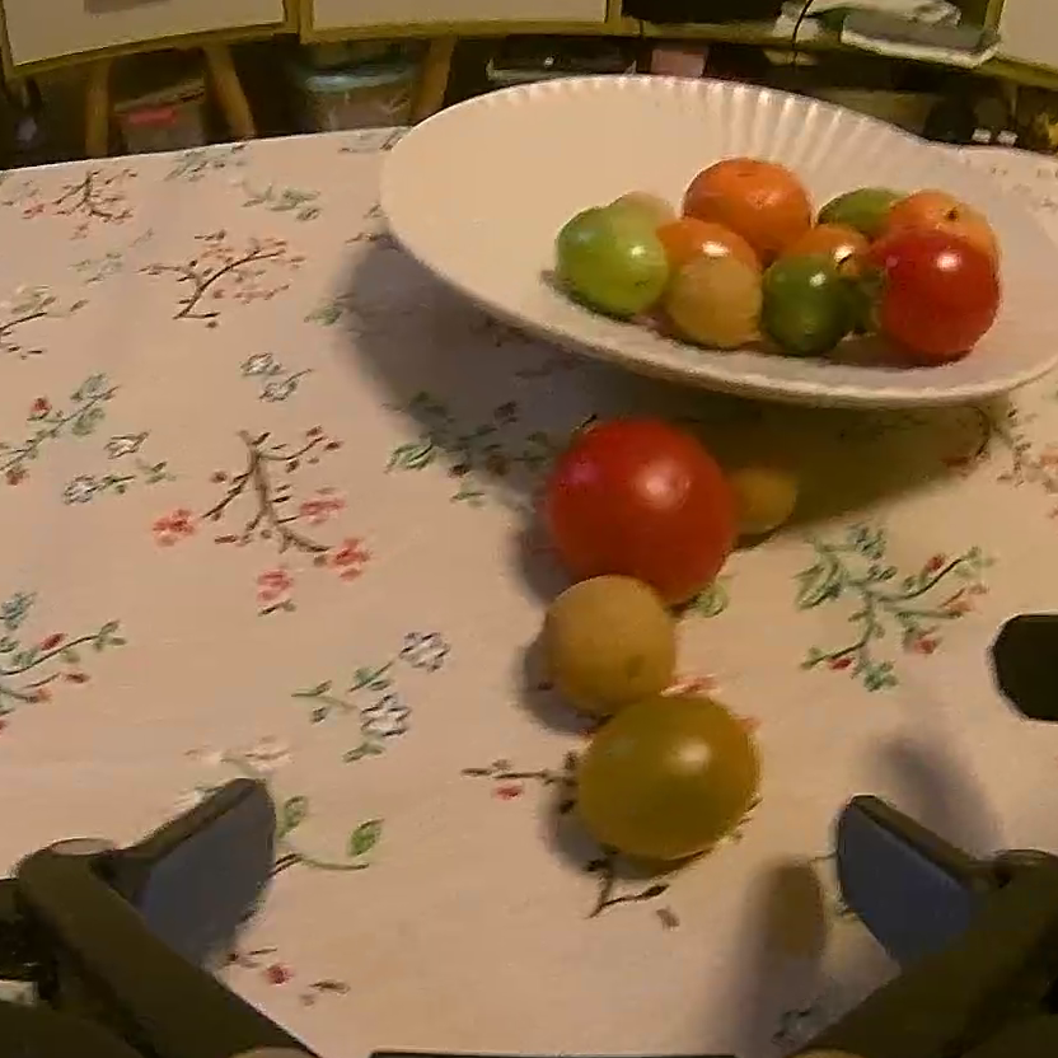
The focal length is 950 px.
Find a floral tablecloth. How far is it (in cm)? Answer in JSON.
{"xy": [10, 474], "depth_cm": 22.2}
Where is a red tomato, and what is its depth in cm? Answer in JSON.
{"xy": [939, 293], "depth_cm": 21.0}
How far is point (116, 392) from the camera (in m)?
0.241
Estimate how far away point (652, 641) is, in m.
0.170
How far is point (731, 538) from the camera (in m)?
0.192
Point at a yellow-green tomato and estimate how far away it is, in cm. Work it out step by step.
Pixel: (668, 776)
Endpoints: (596, 842), (736, 714)
Size in pixels = √((736 − 596)² + (842 − 714)²) = 190 px
True size ≈ 3.1 cm
Distance from the camera = focal length × true size / size in pixels = 950 × 3.1 / 190 = 15.5 cm
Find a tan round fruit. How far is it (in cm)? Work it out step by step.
Pixel: (608, 642)
Endpoints: (546, 670), (673, 614)
Size in pixels = √((673 − 546)² + (670 − 614)²) = 139 px
True size ≈ 2.5 cm
Distance from the camera = focal length × true size / size in pixels = 950 × 2.5 / 139 = 17.1 cm
